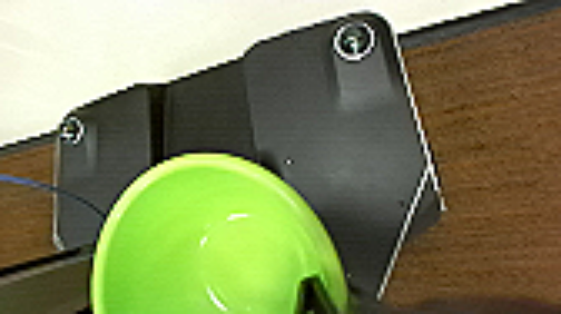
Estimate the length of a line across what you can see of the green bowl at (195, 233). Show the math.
Physical span ≈ 11.2 cm
Opposite edges: (101, 233), (328, 233)
Apparent span = 328 − 101 = 227 px
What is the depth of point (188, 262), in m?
0.17
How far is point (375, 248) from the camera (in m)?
0.37
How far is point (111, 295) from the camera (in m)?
0.15
